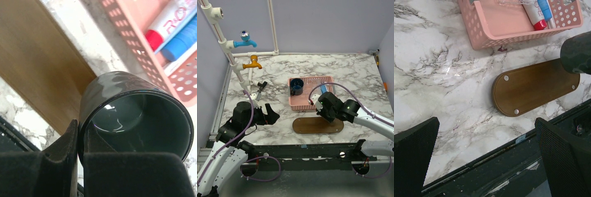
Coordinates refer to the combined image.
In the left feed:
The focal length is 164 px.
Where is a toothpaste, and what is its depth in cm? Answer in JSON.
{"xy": [168, 23], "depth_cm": 21.7}
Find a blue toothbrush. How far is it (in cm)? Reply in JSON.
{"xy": [193, 31], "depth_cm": 23.3}
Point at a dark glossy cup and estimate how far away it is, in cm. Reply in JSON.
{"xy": [139, 112], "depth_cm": 19.8}
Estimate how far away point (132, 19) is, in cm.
16.2
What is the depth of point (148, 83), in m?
0.127
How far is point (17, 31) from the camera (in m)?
0.196
